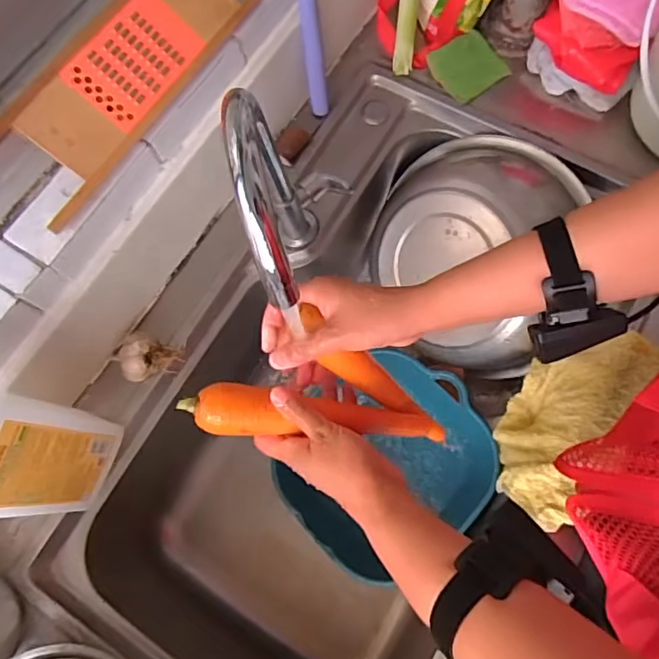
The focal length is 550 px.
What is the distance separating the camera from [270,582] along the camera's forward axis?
782mm

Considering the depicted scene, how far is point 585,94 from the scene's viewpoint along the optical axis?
674 millimetres

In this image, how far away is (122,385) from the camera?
2.155 feet

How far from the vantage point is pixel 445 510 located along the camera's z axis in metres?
0.745

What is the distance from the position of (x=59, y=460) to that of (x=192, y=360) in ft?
0.617

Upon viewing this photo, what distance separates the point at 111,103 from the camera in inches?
19.85

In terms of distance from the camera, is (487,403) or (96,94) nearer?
(96,94)

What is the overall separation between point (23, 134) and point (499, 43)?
589 mm

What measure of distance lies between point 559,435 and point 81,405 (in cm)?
52.3

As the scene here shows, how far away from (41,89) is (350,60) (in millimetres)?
418

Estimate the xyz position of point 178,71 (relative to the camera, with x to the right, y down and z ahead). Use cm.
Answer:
(-14.5, -25.0, 52.3)

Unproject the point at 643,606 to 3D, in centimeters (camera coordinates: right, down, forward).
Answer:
(22.7, 19.9, 40.6)

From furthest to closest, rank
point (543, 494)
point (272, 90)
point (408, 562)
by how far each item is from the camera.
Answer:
1. point (272, 90)
2. point (543, 494)
3. point (408, 562)

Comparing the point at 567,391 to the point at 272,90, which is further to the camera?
the point at 272,90

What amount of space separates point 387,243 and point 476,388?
26.0 cm

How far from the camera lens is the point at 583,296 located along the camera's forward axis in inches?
15.73

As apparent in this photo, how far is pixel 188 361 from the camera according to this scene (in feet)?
2.158

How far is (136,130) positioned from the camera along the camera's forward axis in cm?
51.8

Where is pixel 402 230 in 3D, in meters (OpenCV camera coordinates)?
(0.092, -0.126, 0.687)

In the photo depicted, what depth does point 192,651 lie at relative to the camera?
69.7 cm

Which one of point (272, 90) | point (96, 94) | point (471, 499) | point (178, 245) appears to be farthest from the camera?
point (272, 90)

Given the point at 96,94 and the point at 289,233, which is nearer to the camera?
the point at 96,94

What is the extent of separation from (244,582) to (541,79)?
30.49 inches
